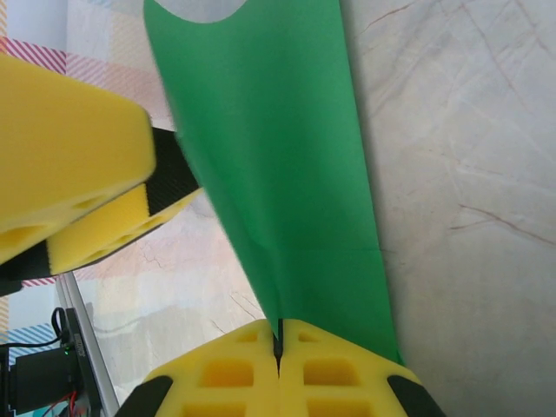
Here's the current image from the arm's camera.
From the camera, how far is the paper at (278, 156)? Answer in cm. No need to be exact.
11 cm
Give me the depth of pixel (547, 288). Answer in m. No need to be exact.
0.06 m
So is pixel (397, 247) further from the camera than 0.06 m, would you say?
Yes
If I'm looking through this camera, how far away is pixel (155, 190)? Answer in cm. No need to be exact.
10 cm
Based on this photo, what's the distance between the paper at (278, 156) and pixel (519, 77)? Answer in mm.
62 mm
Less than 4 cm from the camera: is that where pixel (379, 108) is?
No
